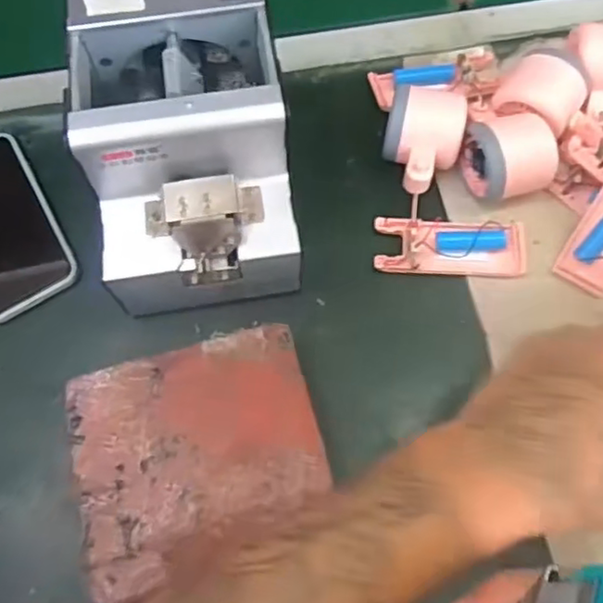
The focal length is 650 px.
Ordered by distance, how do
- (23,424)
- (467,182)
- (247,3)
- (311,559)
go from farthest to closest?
1. (467,182)
2. (23,424)
3. (247,3)
4. (311,559)

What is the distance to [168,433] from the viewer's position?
40.1 centimetres

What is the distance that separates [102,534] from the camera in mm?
387

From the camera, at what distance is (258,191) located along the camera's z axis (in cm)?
40.8

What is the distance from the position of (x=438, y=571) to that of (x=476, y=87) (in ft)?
1.161

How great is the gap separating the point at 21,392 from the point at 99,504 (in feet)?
0.362

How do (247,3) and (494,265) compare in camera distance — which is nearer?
(247,3)

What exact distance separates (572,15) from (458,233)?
25.4 centimetres

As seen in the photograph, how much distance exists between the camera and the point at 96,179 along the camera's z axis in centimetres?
38.8

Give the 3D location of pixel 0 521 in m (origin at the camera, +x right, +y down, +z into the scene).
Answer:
(-0.190, 0.135, 0.425)

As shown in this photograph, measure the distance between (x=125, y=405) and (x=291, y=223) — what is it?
150 millimetres

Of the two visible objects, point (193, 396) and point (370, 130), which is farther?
point (370, 130)

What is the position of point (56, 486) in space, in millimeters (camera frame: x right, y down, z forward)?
(-159, 117, 436)

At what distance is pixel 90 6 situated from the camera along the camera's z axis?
0.369m

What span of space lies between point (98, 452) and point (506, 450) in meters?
0.230

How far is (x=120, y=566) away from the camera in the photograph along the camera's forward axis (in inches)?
15.07

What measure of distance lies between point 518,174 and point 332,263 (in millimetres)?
148

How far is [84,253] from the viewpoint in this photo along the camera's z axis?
0.469 meters

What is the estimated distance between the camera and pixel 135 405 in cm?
40.4

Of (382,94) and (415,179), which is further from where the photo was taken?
(382,94)

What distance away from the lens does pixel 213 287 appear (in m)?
0.432

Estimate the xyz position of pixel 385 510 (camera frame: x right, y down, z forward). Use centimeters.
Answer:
(3.7, 9.1, 30.8)

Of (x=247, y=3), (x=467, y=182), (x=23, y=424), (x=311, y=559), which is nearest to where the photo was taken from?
(x=311, y=559)
